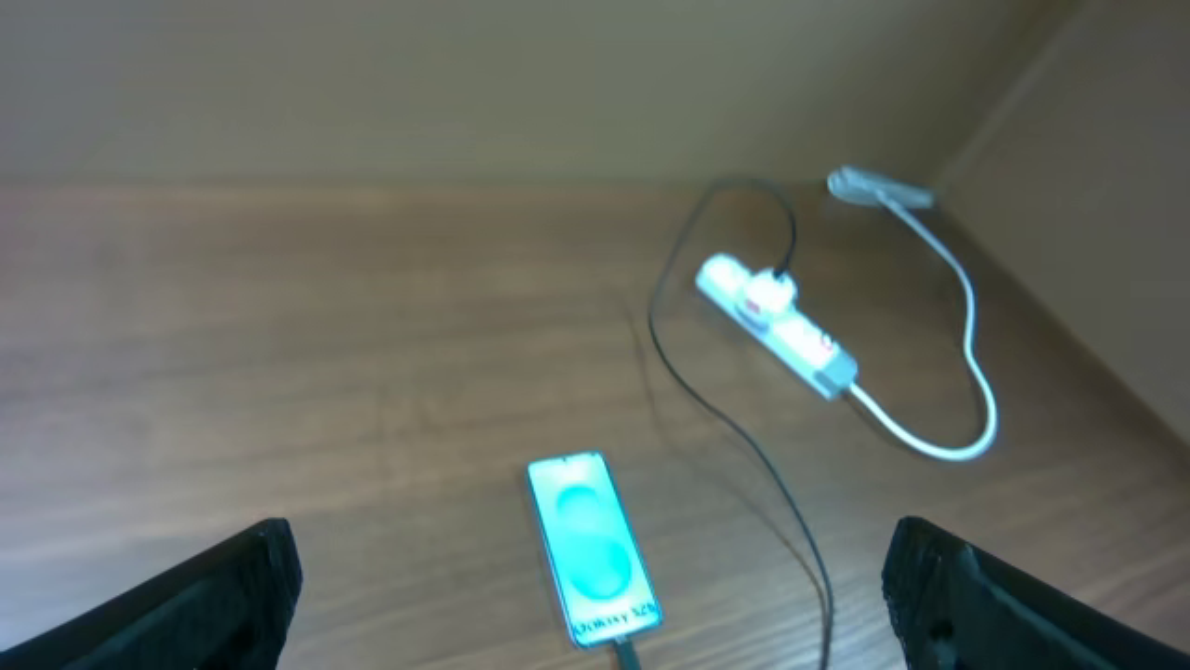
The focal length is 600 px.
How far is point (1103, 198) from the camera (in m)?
0.82
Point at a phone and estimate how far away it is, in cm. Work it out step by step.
Pixel: (594, 531)
Endpoints: (547, 560), (633, 534)
Size in pixels = √((633 − 547)² + (560 − 534)²) = 90 px
Real size ≈ 7.0 cm
Depth = focal length × real size / size in pixels = 600 × 7.0 / 90 = 46.7 cm
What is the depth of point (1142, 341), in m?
0.79
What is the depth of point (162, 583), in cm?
7.0
